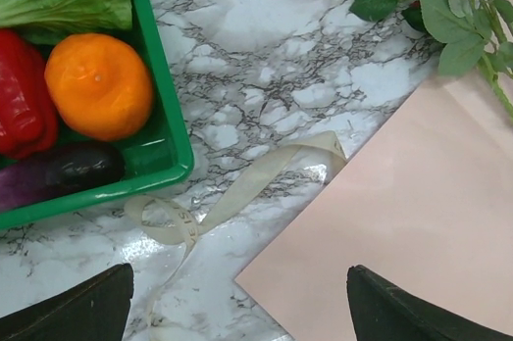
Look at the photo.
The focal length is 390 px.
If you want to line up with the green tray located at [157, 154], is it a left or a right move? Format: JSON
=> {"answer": "left"}
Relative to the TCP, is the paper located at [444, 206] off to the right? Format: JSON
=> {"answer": true}
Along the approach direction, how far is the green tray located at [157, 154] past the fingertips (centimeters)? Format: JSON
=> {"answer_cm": 18.3}
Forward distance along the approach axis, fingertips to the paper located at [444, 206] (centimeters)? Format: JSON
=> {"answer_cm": 16.3}
